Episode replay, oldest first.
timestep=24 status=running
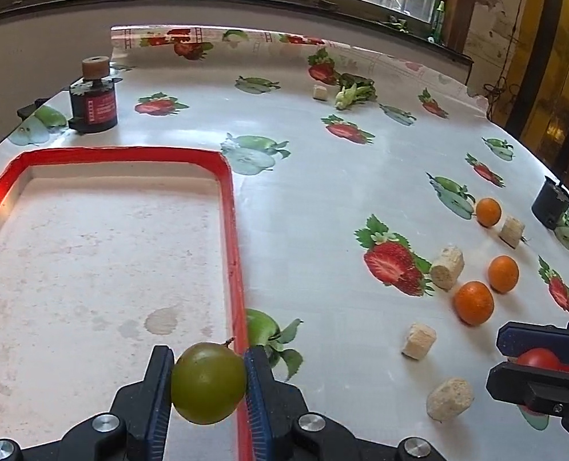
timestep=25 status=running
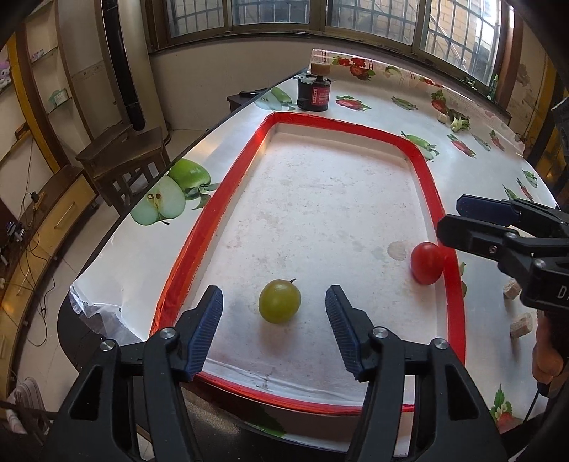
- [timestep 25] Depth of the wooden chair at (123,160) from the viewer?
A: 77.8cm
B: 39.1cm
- A
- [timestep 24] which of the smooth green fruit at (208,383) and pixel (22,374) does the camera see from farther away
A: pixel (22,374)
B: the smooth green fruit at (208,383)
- A
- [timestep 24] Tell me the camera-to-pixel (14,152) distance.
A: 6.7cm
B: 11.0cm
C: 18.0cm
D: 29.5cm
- D
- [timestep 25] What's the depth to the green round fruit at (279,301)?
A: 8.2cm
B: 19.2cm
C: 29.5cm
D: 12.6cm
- D
